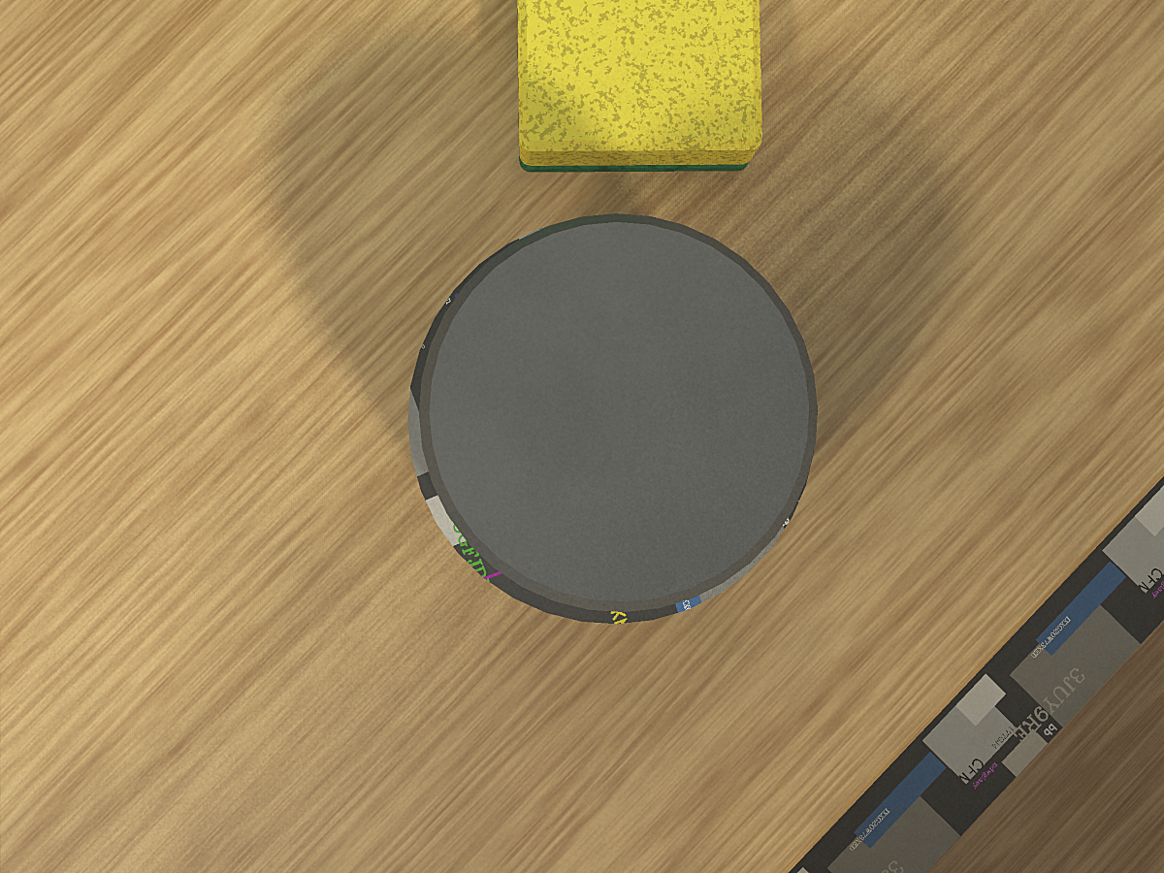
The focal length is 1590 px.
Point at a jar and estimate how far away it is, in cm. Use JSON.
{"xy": [613, 418], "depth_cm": 29.1}
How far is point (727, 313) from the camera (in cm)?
29.3
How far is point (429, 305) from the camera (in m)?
0.386
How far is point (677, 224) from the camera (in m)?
0.296
